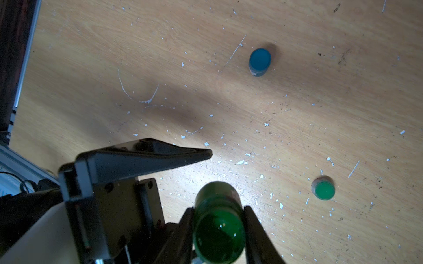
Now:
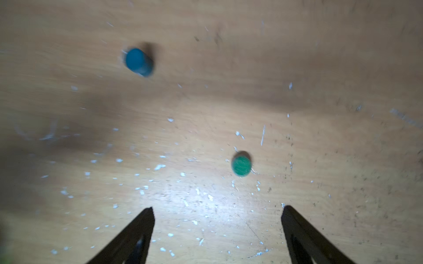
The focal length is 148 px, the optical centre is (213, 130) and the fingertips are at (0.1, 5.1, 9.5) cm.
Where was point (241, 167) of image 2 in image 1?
[320, 190]
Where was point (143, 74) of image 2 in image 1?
[257, 74]
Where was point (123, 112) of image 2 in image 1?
[222, 102]
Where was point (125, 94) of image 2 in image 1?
[230, 86]
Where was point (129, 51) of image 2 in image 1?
[255, 50]
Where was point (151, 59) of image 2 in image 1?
[270, 62]
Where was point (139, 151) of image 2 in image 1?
[227, 142]
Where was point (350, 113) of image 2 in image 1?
out of view
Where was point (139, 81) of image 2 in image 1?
[247, 77]
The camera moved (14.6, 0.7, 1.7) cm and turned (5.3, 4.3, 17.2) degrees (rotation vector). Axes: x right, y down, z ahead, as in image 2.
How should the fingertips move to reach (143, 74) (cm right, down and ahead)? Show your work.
Match in image 1: (257, 74)
Lens distortion: small
Without the rotation = (257, 74) rotated by (-5.3, -4.3, -17.2) degrees = (229, 81)
Disparity in x = 229 − 143 = 86 px
Pixels from centre = 229 − 213 = 16 px
Depth = (focal length × move right − pixels from centre × move ahead) ÷ disparity = (148 × 14.6 − 16 × 1.7) ÷ 86 = (2160.8 − 27.2) ÷ 86 = 2133.6 ÷ 86 = 24.8 cm
Right of the camera ≈ -11.9 cm
Down from the camera ≈ -8.9 cm
From the fingertips = (right, down, depth) − fingertips = (-11.9, -8.9, 24.8) − (0.1, 5.1, 9.5) = (-12.0, -14.0, 15.3) cm
Between the fingers? no
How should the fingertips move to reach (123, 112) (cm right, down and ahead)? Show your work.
Match in image 1: (222, 102)
Lens distortion: small
Without the rotation = (222, 102) rotated by (-5.3, -4.3, -17.2) degrees = (204, 116)
Disparity in x = 204 − 123 = 81 px
Pixels from centre = 204 − 213 = -9 px
Depth = (focal length × move right − pixels from centre × move ahead) ÷ disparity = (148 × 14.6 − (-9) × 1.7) ÷ 81 = (2160.8 − (-15.3)) ÷ 81 = 2176.1 ÷ 81 = 26.9 cm
Right of the camera ≈ -16.5 cm
Down from the camera ≈ -3.2 cm
From the fingertips = (right, down, depth) − fingertips = (-16.5, -3.2, 26.9) − (0.1, 5.1, 9.5) = (-16.6, -8.3, 17.4) cm
Between the fingers? no
